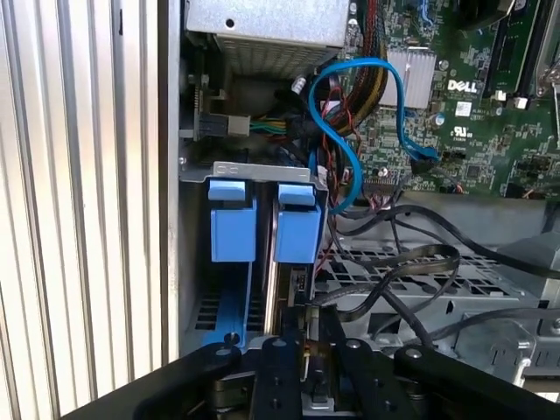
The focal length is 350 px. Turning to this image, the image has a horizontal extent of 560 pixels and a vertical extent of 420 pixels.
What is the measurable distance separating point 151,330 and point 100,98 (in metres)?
0.221

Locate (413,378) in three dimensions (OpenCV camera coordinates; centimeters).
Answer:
(3.6, 4.4, 9.3)

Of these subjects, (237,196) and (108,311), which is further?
(108,311)

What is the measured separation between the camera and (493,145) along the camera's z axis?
1.006ft

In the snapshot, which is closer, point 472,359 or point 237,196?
point 237,196

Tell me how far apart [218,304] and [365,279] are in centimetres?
11.3

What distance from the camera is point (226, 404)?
0.315 feet

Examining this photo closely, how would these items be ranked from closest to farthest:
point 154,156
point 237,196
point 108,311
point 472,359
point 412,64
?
1. point 237,196
2. point 472,359
3. point 412,64
4. point 154,156
5. point 108,311

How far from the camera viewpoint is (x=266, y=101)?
277 millimetres

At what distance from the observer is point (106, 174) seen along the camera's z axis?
300mm

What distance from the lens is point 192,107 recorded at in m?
0.165

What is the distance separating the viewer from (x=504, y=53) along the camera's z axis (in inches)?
10.76

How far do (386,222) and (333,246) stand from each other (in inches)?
2.15

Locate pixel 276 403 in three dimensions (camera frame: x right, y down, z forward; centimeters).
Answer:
(-0.1, 4.2, 7.6)

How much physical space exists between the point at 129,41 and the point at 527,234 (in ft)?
1.350

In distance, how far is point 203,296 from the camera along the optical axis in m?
0.268

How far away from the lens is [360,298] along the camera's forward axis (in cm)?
24.6

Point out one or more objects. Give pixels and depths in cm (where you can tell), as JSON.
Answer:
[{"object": "disk", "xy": [298, 232], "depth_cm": 16.7}, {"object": "blue wire", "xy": [339, 140]}]
